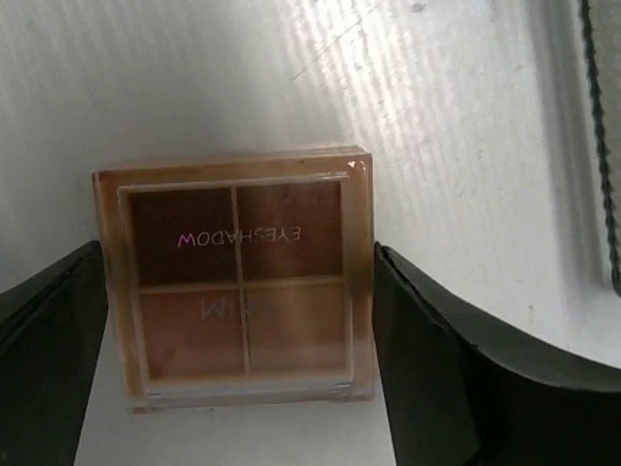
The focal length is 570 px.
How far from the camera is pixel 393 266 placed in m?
0.133

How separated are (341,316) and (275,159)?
4.5cm

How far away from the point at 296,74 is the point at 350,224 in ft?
0.129

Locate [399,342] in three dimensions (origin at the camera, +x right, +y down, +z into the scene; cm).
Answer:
(1.9, 2.3, 12.3)

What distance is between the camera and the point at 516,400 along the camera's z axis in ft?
0.227

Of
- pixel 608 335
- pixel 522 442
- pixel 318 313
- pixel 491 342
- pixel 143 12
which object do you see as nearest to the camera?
pixel 522 442

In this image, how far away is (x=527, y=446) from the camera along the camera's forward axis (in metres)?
0.066

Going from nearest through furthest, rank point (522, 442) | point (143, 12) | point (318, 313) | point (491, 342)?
point (522, 442)
point (491, 342)
point (143, 12)
point (318, 313)

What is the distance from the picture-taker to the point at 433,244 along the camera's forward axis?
15.5 cm

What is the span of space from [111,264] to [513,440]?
10.3 centimetres

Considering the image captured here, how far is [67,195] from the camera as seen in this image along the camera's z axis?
13.9cm

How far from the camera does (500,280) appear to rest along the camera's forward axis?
0.527ft

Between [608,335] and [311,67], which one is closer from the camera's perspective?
[311,67]

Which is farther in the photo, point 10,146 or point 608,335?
point 608,335

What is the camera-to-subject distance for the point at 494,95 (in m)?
0.144

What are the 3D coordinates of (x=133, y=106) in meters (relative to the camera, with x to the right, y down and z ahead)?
(-0.044, -0.031, 0.134)

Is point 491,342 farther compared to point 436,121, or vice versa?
point 436,121

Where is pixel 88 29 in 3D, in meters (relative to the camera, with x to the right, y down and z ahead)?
(-0.053, -0.048, 0.128)

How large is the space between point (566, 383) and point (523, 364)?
13mm

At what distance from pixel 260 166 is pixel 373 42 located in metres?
0.041

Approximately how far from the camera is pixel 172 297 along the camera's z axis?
5.63 inches

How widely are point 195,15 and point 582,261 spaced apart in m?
0.122

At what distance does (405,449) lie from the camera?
0.392ft
